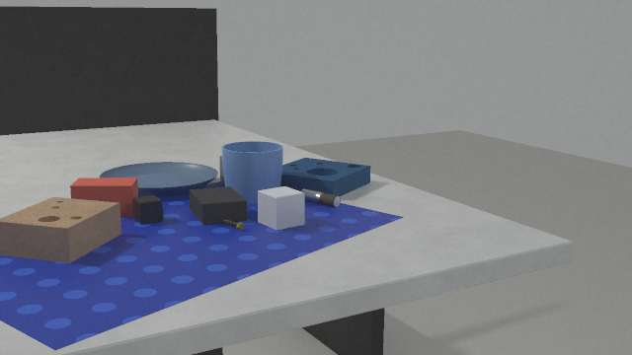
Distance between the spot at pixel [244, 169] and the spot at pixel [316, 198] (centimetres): 11.7 cm
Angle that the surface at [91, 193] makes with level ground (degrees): 90°
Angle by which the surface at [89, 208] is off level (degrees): 0°
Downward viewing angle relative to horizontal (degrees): 13°
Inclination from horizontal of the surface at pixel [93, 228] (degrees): 90°
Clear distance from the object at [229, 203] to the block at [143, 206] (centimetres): 4.8 cm
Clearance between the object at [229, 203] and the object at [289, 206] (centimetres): 1.8 cm
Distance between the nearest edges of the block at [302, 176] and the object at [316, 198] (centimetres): 1.9 cm
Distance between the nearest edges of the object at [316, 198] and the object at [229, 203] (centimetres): 10.6 cm
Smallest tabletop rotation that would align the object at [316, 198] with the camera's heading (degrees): 52°
